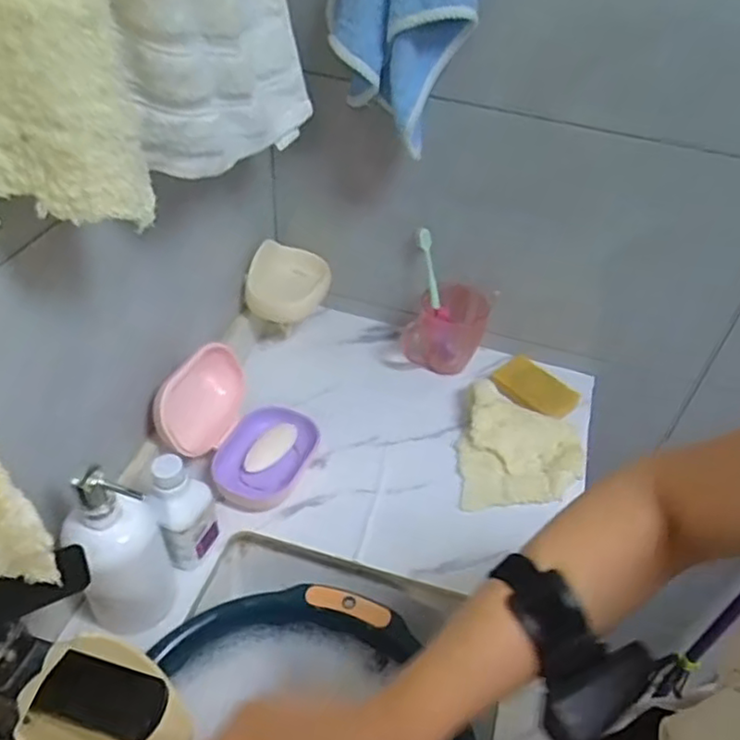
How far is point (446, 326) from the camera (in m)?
0.846
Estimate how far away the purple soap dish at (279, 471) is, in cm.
74.1
